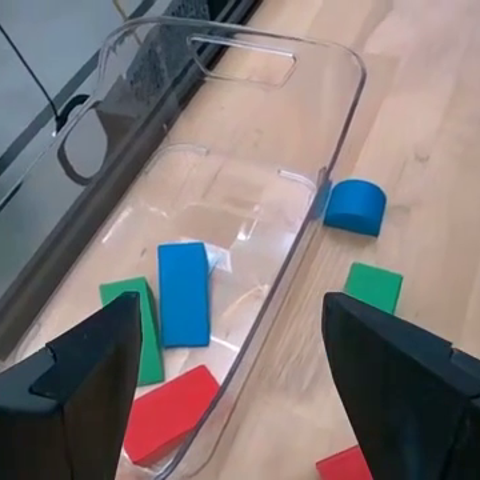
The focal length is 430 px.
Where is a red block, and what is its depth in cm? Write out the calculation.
Position in the image: (168, 411)
Endpoints: (152, 392), (185, 435)
Apparent span = sqrt((185 - 152)^2 + (435 - 392)^2) = 54 px
Physical span: about 3.1 cm
Depth = focal length * physical span / apparent span = 430 * 3.1 / 54 = 24.7 cm
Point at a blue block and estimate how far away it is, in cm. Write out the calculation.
Position in the image: (183, 264)
Endpoints: (182, 243), (185, 345)
Apparent span = sqrt((185 - 182)^2 + (345 - 243)^2) = 102 px
Physical span: about 6.5 cm
Depth = focal length * physical span / apparent span = 430 * 6.5 / 102 = 27.4 cm
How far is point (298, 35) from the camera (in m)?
0.418
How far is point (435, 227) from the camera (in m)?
0.287
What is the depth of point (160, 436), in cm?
23.9
